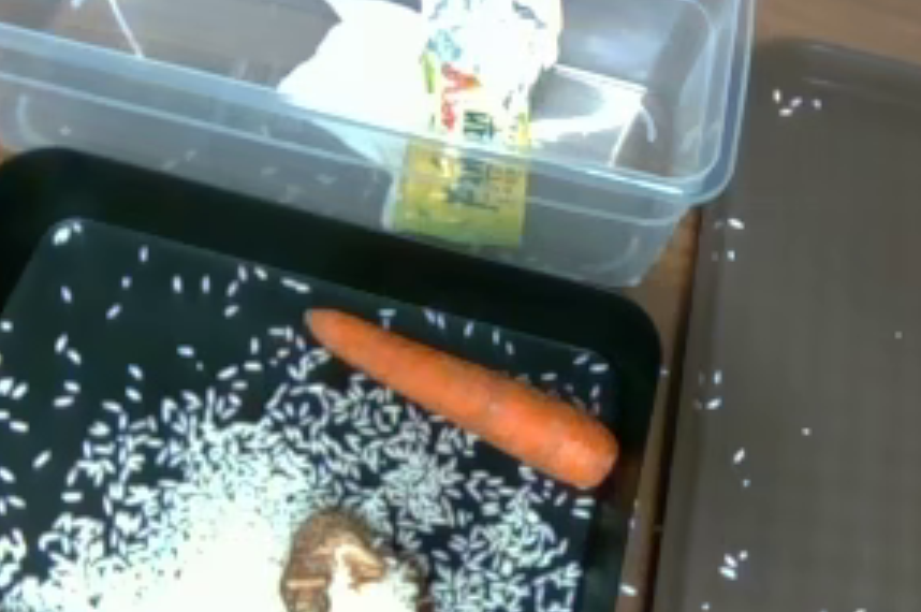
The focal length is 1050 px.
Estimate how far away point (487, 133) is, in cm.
45.0
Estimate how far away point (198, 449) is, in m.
0.402
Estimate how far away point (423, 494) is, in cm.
40.8
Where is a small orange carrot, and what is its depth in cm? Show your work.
Pixel: (545, 430)
Opposite edges: (307, 314), (612, 466)
Size in the image = sqrt((612 - 307)**2 + (466 - 314)**2) = 341 px
Physical size ~ 13.7 cm
Depth = focal length * physical size / size in the image = 1050 * 13.7 / 341 = 42.2 cm
